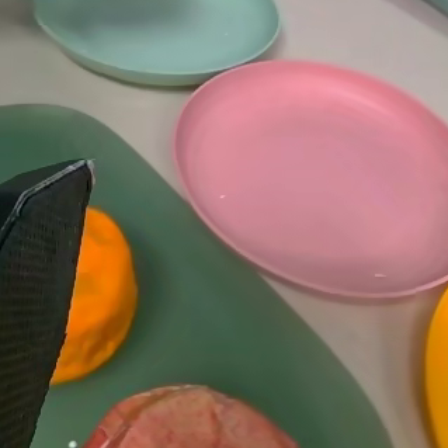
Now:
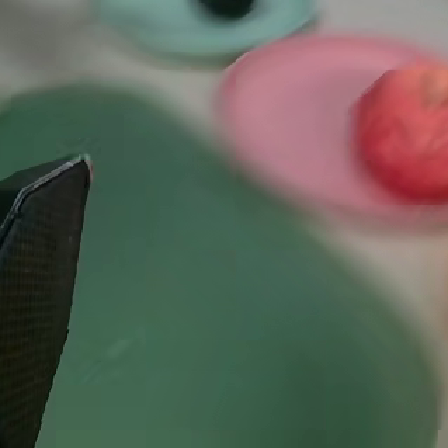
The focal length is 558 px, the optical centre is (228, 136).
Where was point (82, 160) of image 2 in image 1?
on the gripper
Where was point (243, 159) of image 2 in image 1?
[204, 208]
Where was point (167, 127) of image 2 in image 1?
[123, 166]
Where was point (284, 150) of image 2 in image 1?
[246, 199]
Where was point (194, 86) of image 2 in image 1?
[152, 115]
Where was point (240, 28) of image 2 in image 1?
[201, 48]
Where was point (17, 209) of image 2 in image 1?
on the gripper
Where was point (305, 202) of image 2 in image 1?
[268, 262]
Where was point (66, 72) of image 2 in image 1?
[12, 92]
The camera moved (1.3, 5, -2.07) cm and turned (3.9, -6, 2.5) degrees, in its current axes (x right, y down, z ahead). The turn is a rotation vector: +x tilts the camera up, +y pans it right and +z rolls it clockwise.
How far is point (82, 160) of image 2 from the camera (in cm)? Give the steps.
In image 1: it moves with the camera, so can't triangulate
Depth ≈ 9.8 cm
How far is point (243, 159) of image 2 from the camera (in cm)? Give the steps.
In image 1: (204, 208)
Lens distortion: small
With the camera's turn undone = (204, 208) rotated by (-3.9, 6, -2.5) degrees = (267, 247)
Parallax in y = 247 - 159 = 88 px
Pixels from centre = 247 - 136 = 111 px
Depth = (focal length · move down - pixels from centre · move ahead) / parallax = (558 · 5 - 111 · (-2.07)) / 88 = (2790 - (-229.77)) / 88 = 3019.77 / 88 = 34.3 cm
